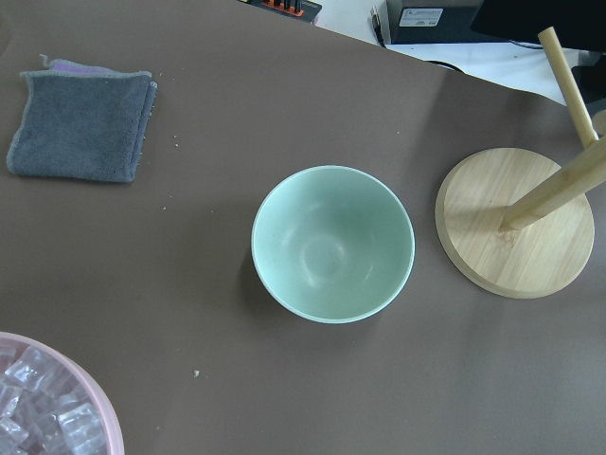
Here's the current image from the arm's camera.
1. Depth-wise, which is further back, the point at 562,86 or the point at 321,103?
point at 321,103
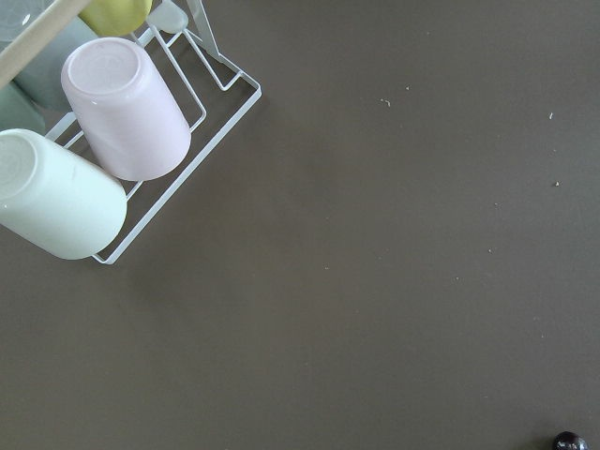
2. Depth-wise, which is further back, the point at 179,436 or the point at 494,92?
point at 494,92
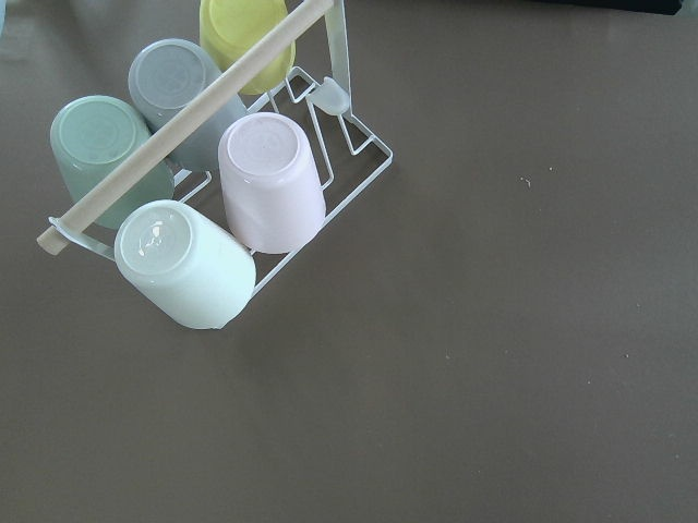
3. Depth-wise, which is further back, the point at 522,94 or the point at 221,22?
point at 522,94
